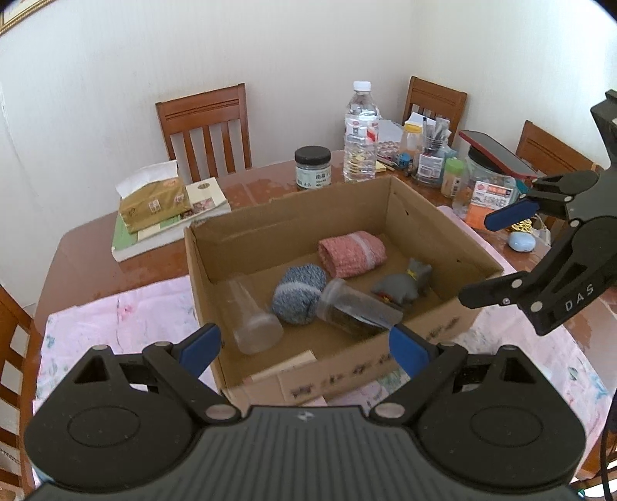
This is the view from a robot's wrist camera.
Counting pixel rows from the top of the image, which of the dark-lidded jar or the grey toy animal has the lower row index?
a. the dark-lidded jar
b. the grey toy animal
a
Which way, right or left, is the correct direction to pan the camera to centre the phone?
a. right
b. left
a
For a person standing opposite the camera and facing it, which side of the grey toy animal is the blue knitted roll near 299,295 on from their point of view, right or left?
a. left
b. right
b
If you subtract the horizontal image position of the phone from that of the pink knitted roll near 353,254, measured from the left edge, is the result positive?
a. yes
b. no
b
